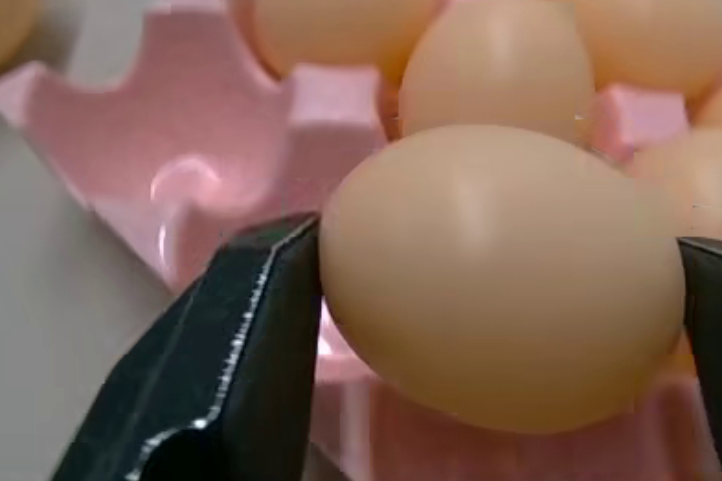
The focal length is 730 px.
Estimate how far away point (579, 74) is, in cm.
14.9
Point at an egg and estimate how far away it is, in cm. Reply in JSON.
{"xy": [504, 281], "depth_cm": 8.4}
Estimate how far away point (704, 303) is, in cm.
9.3
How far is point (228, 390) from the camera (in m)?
0.061
